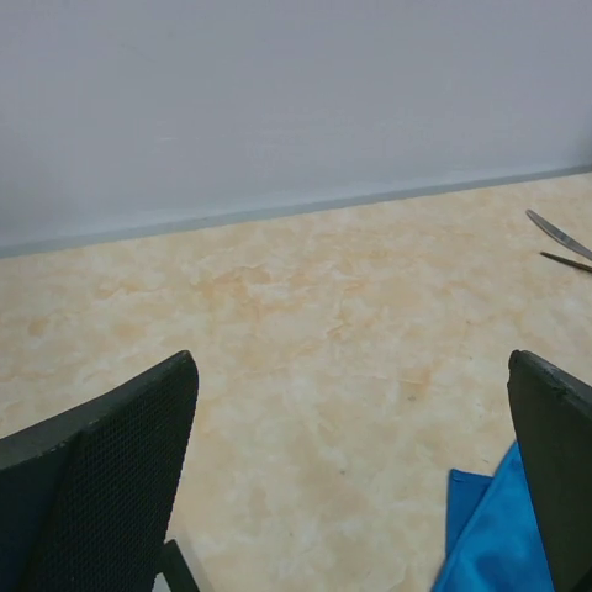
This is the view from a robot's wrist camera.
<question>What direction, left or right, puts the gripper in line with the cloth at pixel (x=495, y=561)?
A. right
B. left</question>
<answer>A. right</answer>
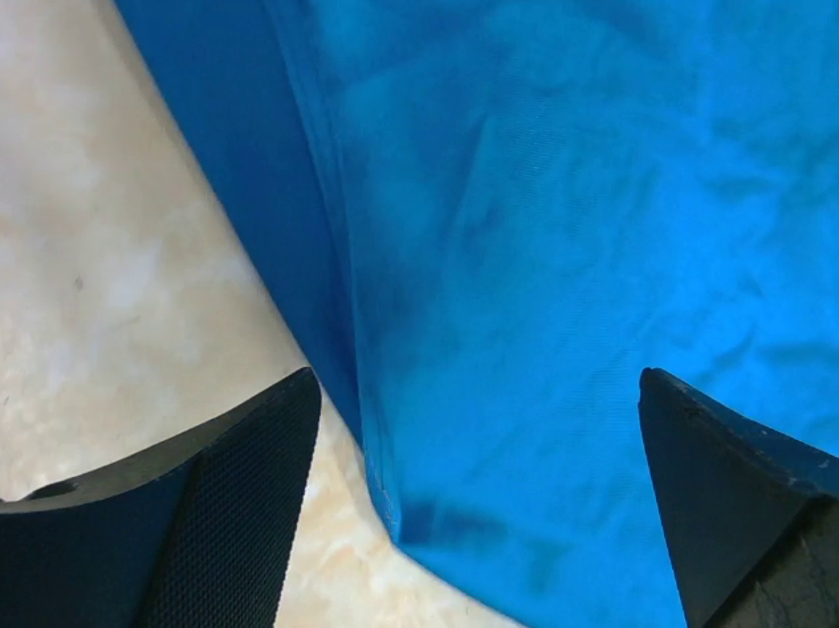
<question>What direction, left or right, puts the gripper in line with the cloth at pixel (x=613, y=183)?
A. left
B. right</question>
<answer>B. right</answer>
